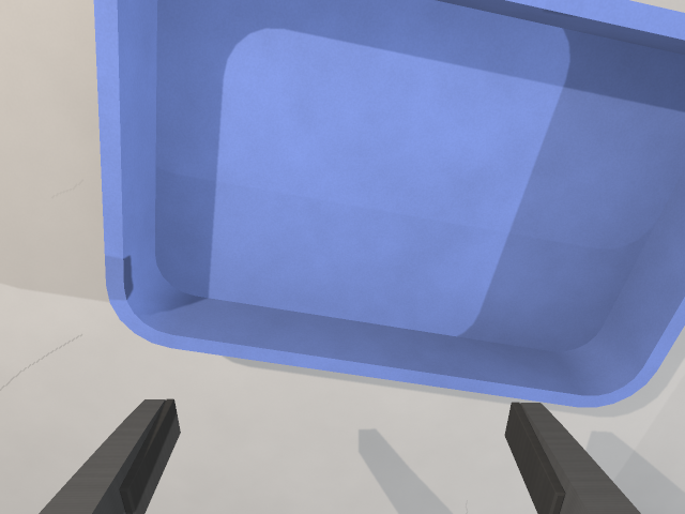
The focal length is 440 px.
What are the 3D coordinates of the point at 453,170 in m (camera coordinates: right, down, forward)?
(0.047, -0.037, 0.190)

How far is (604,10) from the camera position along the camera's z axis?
13.6 centimetres

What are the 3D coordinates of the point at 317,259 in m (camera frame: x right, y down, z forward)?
(-0.012, 0.001, 0.207)

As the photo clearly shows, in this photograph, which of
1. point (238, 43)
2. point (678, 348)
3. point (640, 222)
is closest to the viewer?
point (238, 43)

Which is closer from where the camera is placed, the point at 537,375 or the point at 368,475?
the point at 537,375

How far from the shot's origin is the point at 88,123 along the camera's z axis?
184 mm

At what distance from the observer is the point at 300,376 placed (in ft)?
0.787

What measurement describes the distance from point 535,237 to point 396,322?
7.7cm

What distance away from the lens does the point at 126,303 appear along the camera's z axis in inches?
7.05

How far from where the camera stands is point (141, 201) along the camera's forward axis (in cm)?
17.9

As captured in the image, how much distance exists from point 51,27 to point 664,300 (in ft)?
0.884

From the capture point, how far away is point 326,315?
220 mm

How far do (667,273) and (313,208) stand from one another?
154 millimetres

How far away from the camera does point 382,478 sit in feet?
0.897

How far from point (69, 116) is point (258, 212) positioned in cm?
8.5

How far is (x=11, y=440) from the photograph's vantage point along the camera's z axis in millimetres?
259

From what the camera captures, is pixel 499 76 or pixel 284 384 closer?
pixel 499 76
